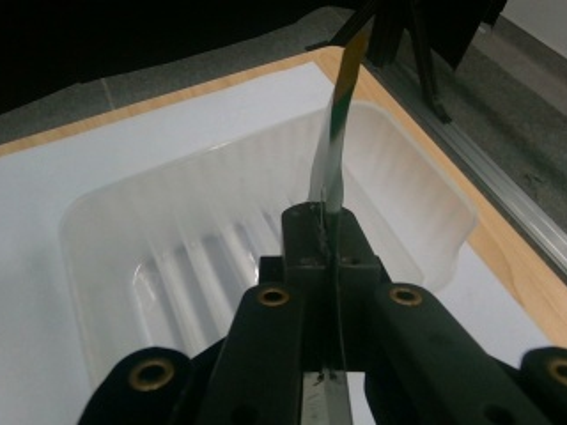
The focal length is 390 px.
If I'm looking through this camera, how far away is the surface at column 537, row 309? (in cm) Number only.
31.8
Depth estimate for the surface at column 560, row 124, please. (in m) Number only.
1.312
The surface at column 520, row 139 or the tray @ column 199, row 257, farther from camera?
surface at column 520, row 139
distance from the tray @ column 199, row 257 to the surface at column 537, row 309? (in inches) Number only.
11.1
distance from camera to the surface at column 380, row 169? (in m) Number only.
0.305
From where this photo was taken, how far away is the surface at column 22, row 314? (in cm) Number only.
29.1
